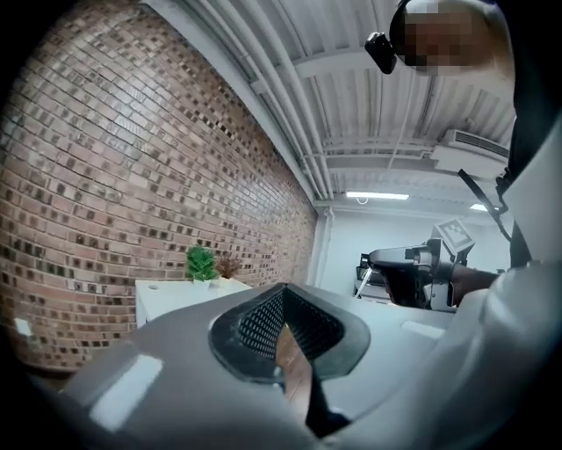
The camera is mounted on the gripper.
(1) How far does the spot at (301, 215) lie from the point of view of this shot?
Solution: 267.8 centimeters, roughly.
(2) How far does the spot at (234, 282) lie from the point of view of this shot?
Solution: 102.3 centimeters, roughly.
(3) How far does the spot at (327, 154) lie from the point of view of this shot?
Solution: 193.3 centimeters, roughly.
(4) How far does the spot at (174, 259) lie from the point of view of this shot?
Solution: 67.9 centimeters, roughly.
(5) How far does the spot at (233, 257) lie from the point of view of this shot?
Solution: 114.6 centimeters, roughly.
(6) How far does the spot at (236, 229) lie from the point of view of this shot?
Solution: 115.9 centimeters, roughly.
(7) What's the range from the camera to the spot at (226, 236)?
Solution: About 105.8 centimeters from the camera.
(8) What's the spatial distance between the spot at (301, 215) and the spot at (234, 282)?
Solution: Best guess: 194.0 centimeters.
